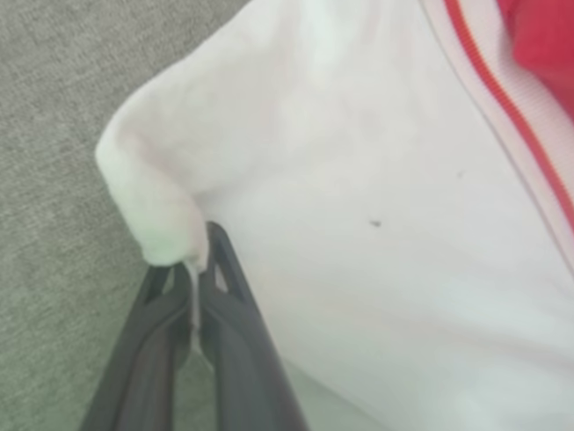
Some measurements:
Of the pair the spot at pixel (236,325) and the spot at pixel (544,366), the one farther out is the spot at pixel (544,366).
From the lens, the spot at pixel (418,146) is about 12 cm away.
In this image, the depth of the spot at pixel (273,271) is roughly 11 cm.
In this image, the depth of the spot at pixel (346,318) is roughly 11 cm.
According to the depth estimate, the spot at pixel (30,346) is 9 cm from the camera.
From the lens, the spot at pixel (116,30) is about 11 cm away.
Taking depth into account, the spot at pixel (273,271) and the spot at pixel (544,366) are 7 cm apart.
